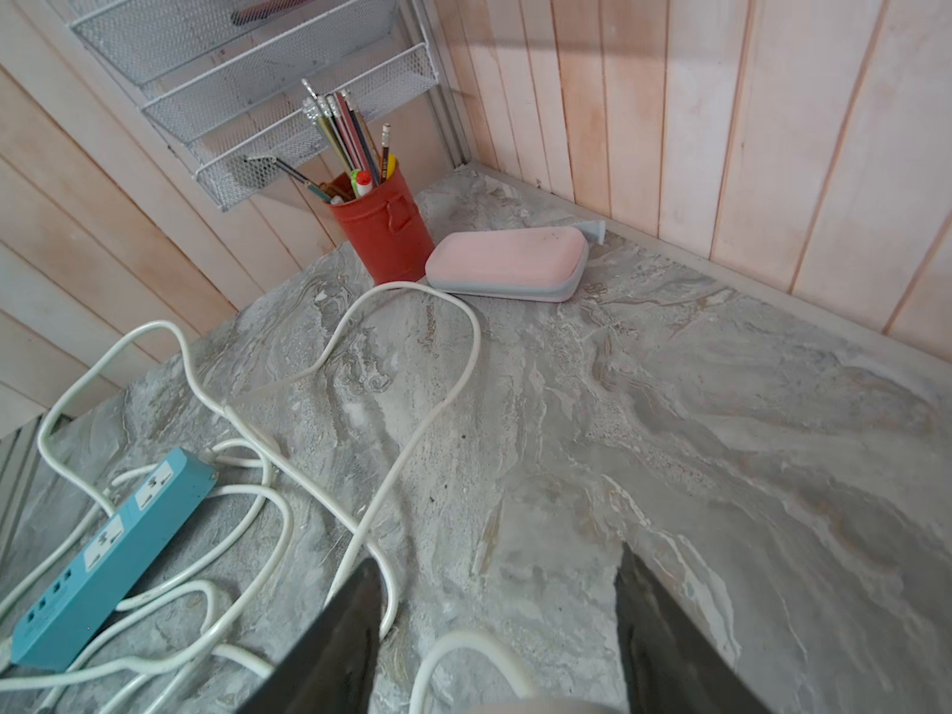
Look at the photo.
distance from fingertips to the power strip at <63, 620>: 41.3 centimetres
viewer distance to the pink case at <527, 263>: 38.9 centimetres
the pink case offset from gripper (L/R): 2.1 centimetres right
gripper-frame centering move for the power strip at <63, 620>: 33.2 centimetres left, then 21.5 centimetres down
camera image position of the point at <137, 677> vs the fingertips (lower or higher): lower
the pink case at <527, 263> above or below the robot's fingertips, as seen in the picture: above
